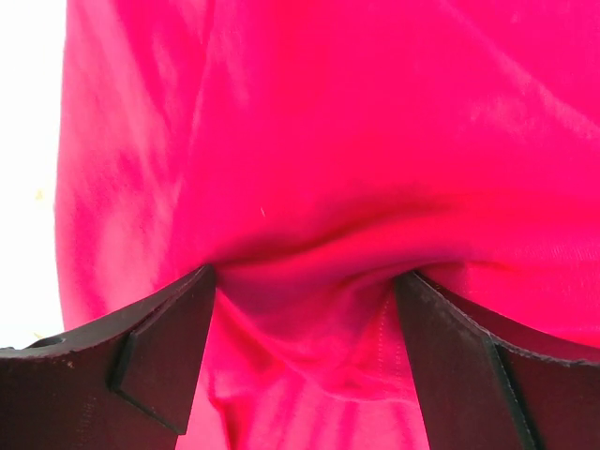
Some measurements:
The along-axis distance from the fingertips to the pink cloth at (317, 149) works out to 1.6 cm.
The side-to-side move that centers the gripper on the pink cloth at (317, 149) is 0.5 cm right.
